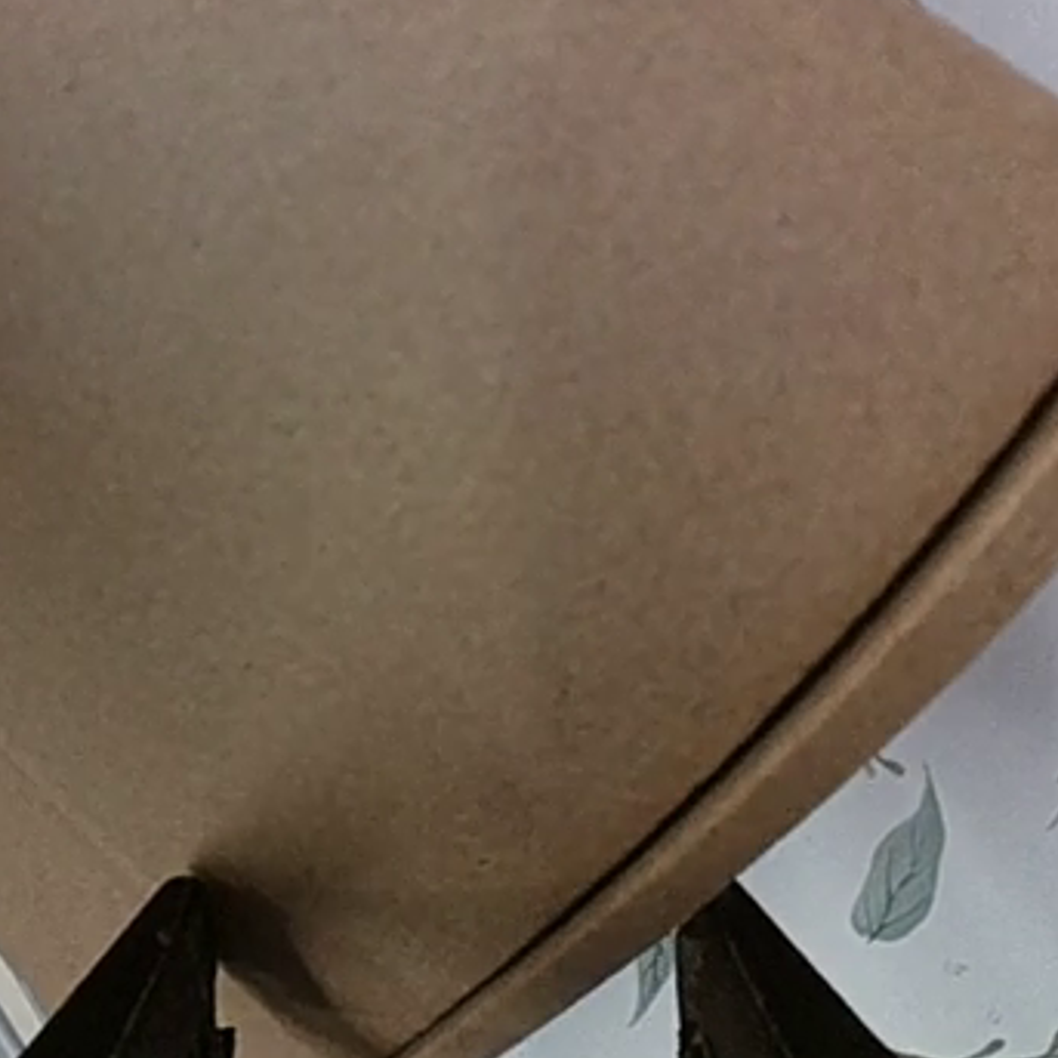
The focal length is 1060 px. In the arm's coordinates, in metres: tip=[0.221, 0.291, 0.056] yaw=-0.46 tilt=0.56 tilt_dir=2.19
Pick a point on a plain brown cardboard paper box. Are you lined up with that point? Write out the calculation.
Plain brown cardboard paper box: at (445, 356)
Going straight down, the gripper lands at: (446, 925)
Error right in the image ≈ 0.010 m
Error up in the image ≈ 0.059 m
Image right, in the arm's axes = (cos(yaw), sin(yaw)) = (cos(-0.46), sin(-0.46)) = (0.896, -0.444)
Image up, in the arm's axes = (-sin(yaw), cos(yaw)) = (0.444, 0.896)
Move = error right × image right + error up × image up = 0.010 × (0.896, -0.444) + 0.059 × (0.444, 0.896) = (0.035, 0.048) m
Goal = tip + move = (0.221, 0.291) + (0.035, 0.048) = (0.256, 0.339) m
Distance to move = √(0.035² + 0.048²) = 0.059 m
Lined up (within 0.02 m)? 0.059 ≥ 0.02, so no
